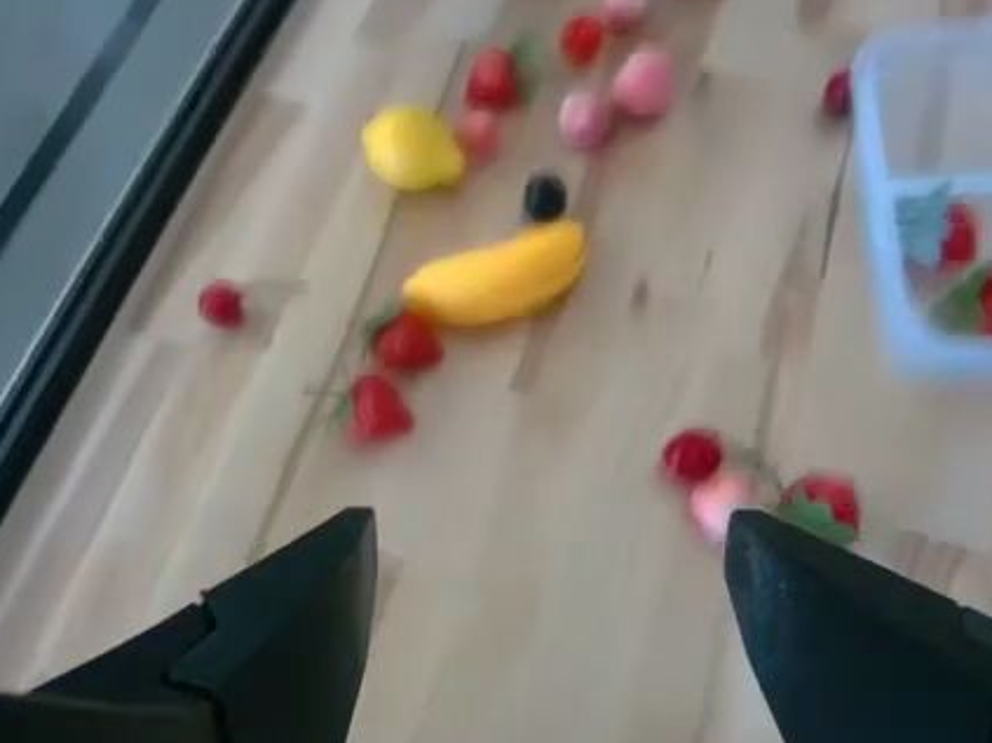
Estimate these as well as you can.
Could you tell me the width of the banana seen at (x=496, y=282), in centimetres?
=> Close to 3.7 cm.
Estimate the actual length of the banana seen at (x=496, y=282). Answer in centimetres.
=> I'd put the banana seen at (x=496, y=282) at 8.8 cm.
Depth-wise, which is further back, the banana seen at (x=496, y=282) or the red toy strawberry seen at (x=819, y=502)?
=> The more distant is the banana.
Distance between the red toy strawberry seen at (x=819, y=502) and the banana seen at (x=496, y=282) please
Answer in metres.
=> Best guess: 0.173 m.
